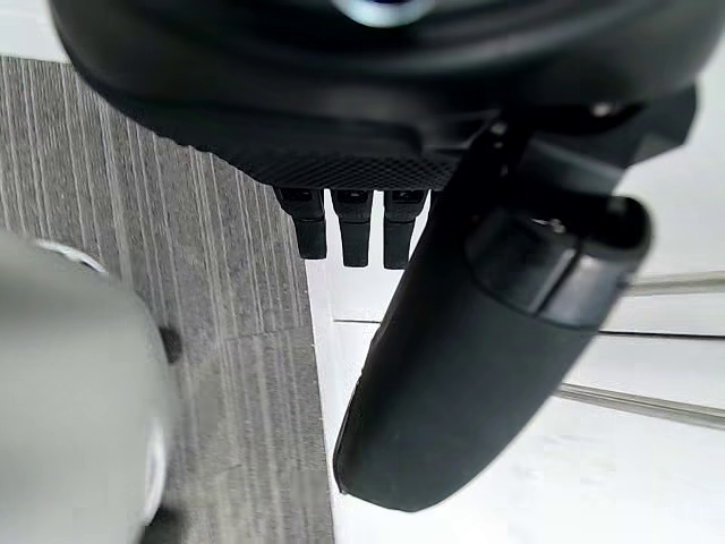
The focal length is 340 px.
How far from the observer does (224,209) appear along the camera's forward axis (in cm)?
57.1

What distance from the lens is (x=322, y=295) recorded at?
1.920ft

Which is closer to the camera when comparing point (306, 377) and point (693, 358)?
point (693, 358)

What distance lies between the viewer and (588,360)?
21.0cm

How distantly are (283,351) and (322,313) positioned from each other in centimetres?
10.4

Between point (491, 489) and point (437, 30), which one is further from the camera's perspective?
point (491, 489)

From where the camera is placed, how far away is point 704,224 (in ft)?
0.511

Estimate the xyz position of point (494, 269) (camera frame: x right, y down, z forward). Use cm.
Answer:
(1.5, -0.2, 4.3)

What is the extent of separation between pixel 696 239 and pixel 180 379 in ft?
2.012

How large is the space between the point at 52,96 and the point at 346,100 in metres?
0.666

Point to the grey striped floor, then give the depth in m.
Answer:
(228,283), 0.570 m

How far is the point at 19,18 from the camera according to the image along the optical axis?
368 millimetres

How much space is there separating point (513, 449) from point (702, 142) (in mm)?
230

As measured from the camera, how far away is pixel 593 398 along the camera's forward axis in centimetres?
21.0

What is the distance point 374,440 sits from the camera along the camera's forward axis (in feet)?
0.202

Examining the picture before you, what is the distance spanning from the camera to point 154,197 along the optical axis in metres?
0.521

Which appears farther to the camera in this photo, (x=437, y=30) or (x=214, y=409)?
(x=214, y=409)

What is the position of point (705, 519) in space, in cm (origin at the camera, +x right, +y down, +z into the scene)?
(16.8, 11.9, 16.6)
